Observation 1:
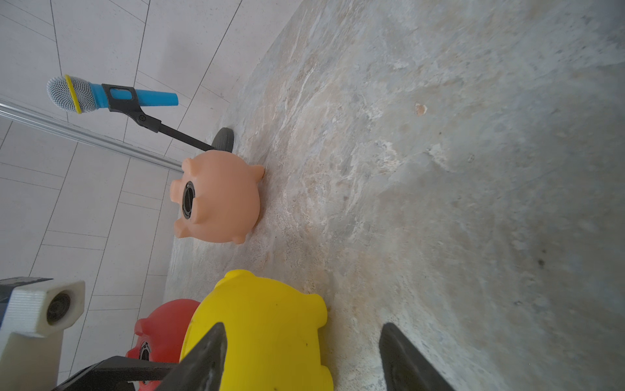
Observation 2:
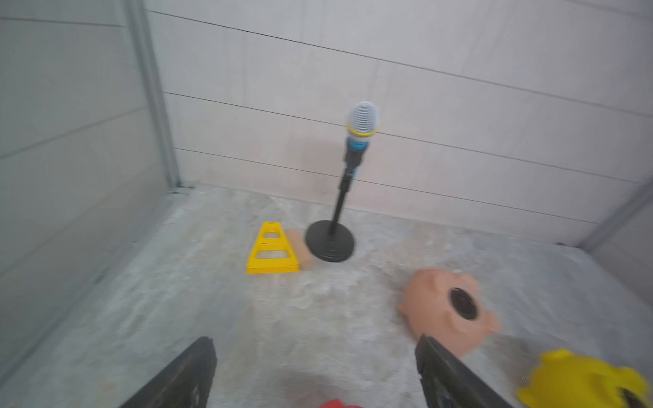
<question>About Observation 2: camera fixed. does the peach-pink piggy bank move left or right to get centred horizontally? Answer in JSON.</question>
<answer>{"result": "left"}</answer>
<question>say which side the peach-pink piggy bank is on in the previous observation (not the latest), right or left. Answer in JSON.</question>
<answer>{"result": "left"}</answer>
